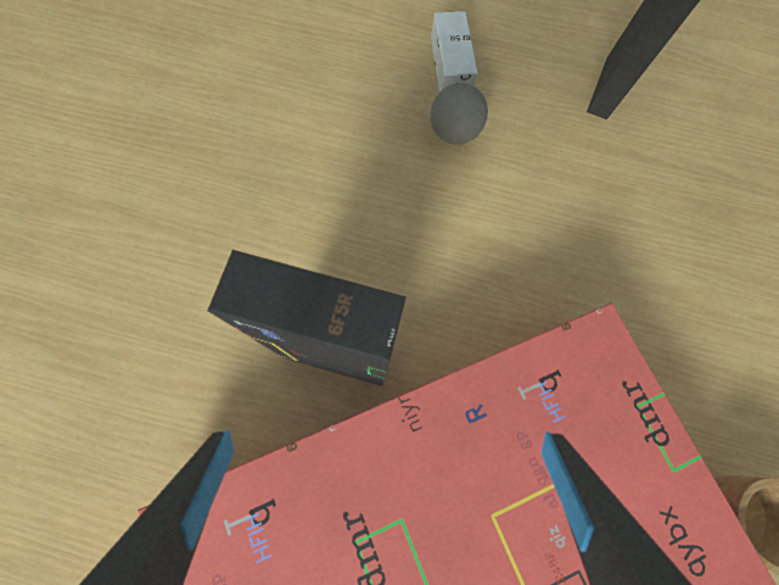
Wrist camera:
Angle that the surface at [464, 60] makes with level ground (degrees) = 0
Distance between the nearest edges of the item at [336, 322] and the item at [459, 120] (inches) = 5.9
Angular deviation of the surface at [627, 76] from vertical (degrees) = 0
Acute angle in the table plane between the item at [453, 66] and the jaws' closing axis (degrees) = 84
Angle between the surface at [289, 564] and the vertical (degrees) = 90
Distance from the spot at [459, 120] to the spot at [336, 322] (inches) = 7.6
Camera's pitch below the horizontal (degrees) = 74
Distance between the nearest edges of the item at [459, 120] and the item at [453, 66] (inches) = 0.4
